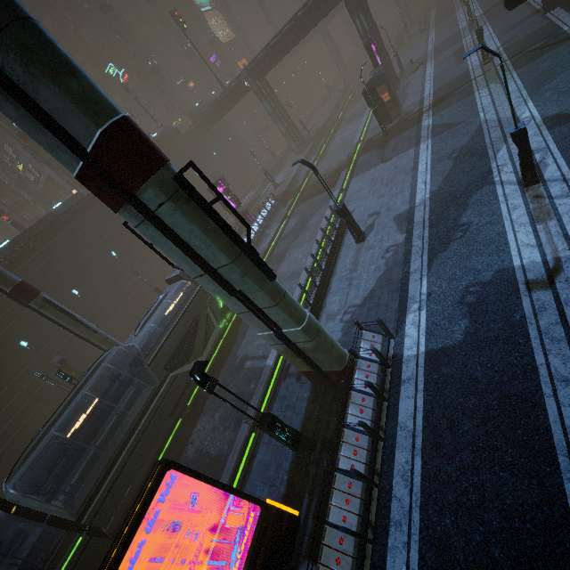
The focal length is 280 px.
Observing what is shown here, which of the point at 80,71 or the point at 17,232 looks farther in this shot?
the point at 17,232

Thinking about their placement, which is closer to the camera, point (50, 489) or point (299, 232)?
point (50, 489)

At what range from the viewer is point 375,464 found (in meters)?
8.20

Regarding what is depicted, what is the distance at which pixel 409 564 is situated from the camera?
6.47 meters

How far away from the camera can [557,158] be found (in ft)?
37.9

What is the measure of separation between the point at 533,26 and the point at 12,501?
42.5m

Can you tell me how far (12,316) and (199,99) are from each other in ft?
151

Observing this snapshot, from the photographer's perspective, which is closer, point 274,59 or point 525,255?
point 525,255

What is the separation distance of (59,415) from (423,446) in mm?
15140

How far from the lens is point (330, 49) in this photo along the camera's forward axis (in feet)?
194

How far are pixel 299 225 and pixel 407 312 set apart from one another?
17040 millimetres

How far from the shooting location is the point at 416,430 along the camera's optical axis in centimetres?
818

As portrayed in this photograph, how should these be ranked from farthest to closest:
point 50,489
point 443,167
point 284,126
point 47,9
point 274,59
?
point 47,9 > point 284,126 > point 274,59 > point 443,167 > point 50,489

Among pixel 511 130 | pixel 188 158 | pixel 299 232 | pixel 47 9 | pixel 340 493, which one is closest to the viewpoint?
pixel 340 493

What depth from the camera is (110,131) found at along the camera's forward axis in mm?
5438

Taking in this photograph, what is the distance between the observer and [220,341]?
2056cm

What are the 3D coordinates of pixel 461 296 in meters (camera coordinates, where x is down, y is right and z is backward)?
(0.40, 6.28, -10.12)

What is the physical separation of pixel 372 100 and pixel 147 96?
47.2m

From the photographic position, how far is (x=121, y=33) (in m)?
43.2

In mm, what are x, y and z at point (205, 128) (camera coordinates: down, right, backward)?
(-23411, -11939, -42688)

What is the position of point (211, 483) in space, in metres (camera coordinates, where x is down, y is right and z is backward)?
(4.86, -1.80, -7.00)

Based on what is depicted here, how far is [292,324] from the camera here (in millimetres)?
8586

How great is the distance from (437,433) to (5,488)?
106 feet
